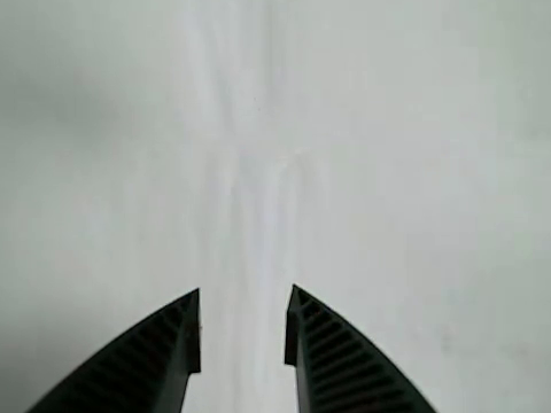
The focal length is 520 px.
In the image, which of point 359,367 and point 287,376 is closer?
point 359,367

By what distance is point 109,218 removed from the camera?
8.59 inches

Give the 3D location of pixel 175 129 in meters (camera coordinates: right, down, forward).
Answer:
(-0.041, -0.032, 0.211)

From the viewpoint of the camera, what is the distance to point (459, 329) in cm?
22.8

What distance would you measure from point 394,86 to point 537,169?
0.066 metres

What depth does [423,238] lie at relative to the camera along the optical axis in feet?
0.720

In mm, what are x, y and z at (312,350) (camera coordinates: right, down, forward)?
(8, 30, 106)

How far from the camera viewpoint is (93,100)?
0.210 meters

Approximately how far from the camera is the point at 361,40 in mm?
205

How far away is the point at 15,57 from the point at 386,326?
19.1 centimetres

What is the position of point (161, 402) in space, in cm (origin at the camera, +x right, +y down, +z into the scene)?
(-2.1, 3.6, 9.2)

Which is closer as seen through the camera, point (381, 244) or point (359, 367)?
point (359, 367)

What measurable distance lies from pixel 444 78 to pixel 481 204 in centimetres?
5.3

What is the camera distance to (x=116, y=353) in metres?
0.100

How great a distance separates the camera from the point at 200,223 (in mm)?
218

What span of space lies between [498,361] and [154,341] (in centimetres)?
17.7

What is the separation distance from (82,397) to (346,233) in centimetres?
14.7

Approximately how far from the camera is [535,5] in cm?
20.3

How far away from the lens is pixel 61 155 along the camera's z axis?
0.214m

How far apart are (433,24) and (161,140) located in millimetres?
114

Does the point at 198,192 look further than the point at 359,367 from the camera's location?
Yes
